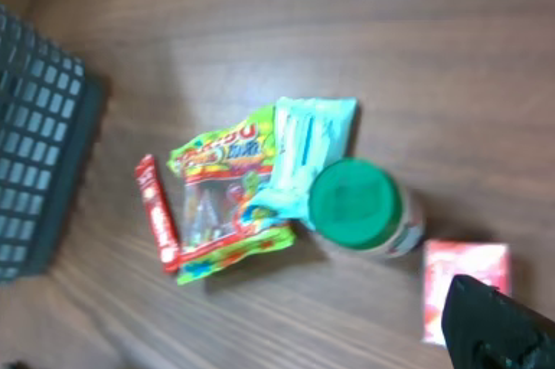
Measured along the approach axis, the fingertips are short of the small can by 8.1 inches.
Relative to the end effector, the small can falls on the right.
